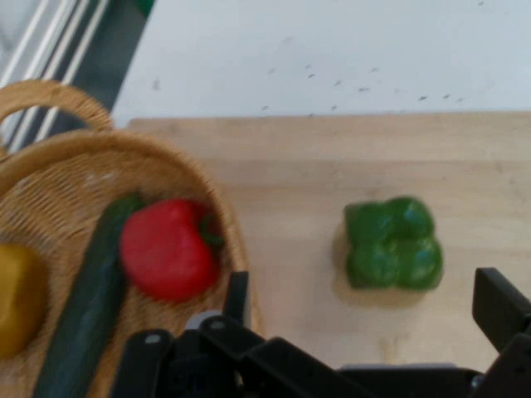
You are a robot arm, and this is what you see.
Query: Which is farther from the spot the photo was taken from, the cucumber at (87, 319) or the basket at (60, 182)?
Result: the basket
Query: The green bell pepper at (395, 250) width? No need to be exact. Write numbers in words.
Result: two inches
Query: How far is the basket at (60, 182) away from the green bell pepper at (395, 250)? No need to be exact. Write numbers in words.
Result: eleven inches
